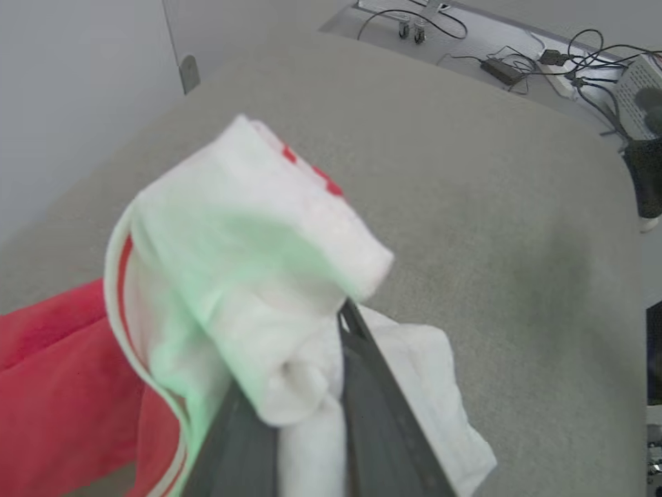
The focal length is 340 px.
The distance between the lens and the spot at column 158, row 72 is 17.2 inches.
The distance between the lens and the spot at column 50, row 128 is 13.5 inches.
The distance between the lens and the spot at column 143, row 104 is 17.2 inches.
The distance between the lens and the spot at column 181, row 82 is 19.0 inches.
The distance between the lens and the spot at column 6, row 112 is 11.7 inches.
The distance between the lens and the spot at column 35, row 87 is 12.3 inches.
